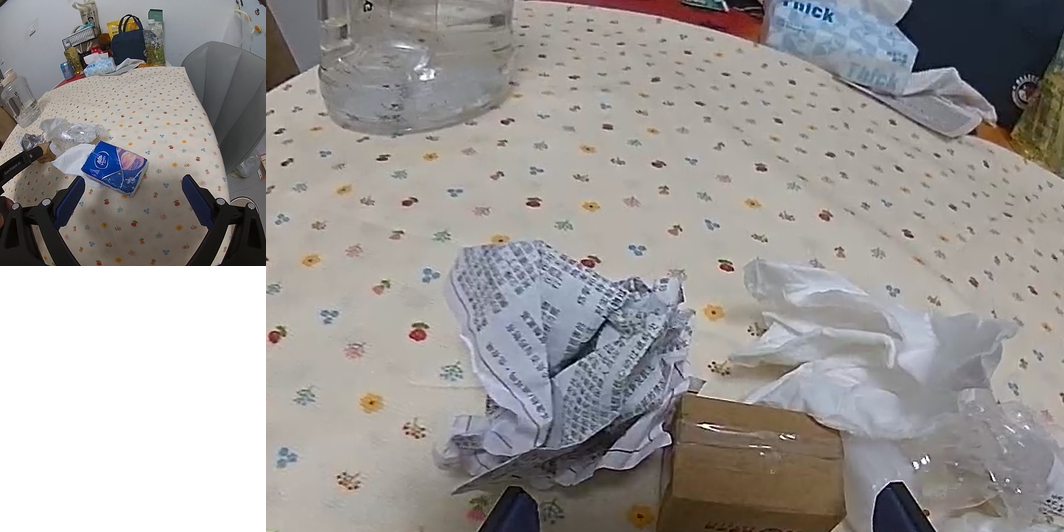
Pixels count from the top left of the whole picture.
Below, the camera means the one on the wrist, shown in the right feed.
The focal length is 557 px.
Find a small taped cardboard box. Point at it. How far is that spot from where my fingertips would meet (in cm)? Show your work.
Where the fingertips would meet: at (701, 493), depth ≈ 13.1 cm
Small taped cardboard box: at (749, 485), depth ≈ 13.5 cm
Forward = object depth - fingertip depth = 13.5 - 13.1 = 0.4 cm
Right of the fingertips ≈ 1.2 cm
Down from the fingertips ≈ -0.1 cm
Distance = √(forward² + right² + down²) = √(0.4² + 1.2² + (-0.1)²) = 1.3 cm
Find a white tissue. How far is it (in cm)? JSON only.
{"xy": [876, 350], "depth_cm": 15.8}
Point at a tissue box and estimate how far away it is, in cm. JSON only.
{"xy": [839, 34], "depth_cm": 43.2}
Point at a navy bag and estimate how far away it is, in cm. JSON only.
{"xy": [984, 7], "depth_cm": 46.1}
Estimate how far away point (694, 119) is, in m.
0.32
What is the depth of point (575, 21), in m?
0.43
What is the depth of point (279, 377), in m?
0.14
